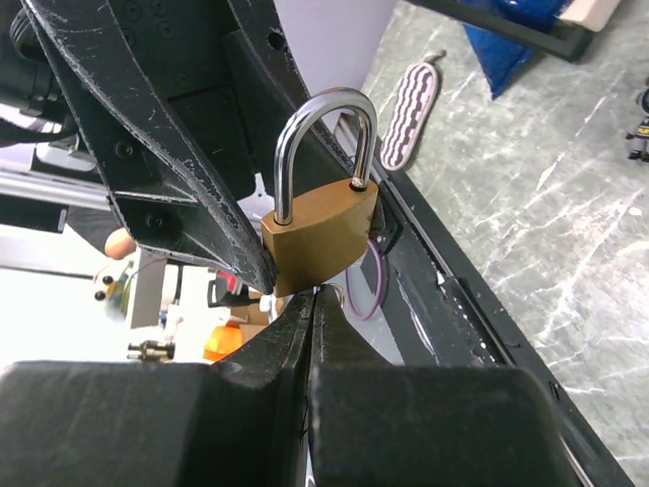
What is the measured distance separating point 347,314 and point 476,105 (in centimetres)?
37.8

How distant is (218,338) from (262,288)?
2582 mm

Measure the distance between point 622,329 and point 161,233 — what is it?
0.305m

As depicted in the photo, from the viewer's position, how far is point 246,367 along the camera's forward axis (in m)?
0.073

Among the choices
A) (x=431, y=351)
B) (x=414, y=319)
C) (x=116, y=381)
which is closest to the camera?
(x=116, y=381)

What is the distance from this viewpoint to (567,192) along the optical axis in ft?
1.101

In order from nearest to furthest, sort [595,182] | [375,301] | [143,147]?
[143,147]
[595,182]
[375,301]

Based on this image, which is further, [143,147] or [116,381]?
[143,147]

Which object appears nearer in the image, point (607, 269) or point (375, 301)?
point (607, 269)

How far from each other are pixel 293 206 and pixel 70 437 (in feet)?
0.289

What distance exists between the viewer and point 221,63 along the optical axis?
0.536 ft

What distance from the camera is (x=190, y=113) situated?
162mm

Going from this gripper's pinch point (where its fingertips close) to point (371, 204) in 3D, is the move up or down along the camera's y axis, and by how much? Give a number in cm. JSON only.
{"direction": "up", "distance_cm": 3.0}

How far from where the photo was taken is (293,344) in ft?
0.290

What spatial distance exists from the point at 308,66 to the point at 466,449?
0.824m

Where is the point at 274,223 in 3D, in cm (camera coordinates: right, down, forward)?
(-1.6, -0.5, 11.0)

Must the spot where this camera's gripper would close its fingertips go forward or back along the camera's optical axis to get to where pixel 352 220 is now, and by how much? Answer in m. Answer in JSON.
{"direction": "back", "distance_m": 0.030}

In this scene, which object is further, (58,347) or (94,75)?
(58,347)

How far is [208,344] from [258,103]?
2569mm

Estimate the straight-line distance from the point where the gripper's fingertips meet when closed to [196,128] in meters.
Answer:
0.085

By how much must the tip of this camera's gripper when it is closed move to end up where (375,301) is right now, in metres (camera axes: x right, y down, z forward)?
(0.068, 0.069, 0.427)

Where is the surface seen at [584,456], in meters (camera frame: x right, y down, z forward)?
(0.187, 0.159, 0.293)

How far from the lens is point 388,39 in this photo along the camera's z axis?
2.323 ft

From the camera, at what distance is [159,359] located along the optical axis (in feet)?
8.789

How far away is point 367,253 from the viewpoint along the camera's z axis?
638 mm

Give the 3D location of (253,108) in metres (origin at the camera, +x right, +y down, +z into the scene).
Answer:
(-0.032, -0.054, 0.162)

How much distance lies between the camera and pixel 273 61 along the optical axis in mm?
146
